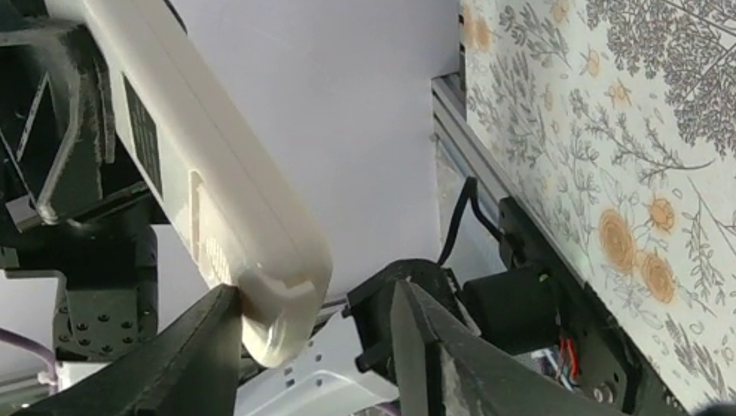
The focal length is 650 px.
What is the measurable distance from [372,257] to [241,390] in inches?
14.91

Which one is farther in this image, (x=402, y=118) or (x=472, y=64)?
(x=402, y=118)

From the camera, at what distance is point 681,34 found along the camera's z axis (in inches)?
11.51

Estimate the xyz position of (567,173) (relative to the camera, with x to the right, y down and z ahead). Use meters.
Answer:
(0.131, -0.023, 0.438)

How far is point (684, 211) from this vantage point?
0.32 meters

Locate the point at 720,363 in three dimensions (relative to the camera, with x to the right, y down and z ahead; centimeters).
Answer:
(16.9, 7.5, 32.0)

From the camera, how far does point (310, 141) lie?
72.3 centimetres

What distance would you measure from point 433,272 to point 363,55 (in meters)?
0.30

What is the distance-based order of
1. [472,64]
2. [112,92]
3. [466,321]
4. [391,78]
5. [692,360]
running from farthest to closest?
[391,78]
[472,64]
[466,321]
[692,360]
[112,92]

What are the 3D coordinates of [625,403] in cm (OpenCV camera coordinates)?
(16.1, 12.3, 41.4)

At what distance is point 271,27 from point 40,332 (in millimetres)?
492

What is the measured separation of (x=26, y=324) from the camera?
2.552 ft

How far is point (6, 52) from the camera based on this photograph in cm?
21.2

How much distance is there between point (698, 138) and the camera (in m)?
0.30

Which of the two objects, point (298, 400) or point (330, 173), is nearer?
point (298, 400)

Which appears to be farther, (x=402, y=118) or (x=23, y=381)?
(x=23, y=381)

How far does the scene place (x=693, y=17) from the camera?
28.3cm

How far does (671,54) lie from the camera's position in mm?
303

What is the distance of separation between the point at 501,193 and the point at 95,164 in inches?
17.12

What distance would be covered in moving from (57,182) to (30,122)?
0.079 ft

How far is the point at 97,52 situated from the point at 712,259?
281mm

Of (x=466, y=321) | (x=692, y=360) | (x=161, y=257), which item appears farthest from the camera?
(x=161, y=257)

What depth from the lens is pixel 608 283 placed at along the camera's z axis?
1.369 ft
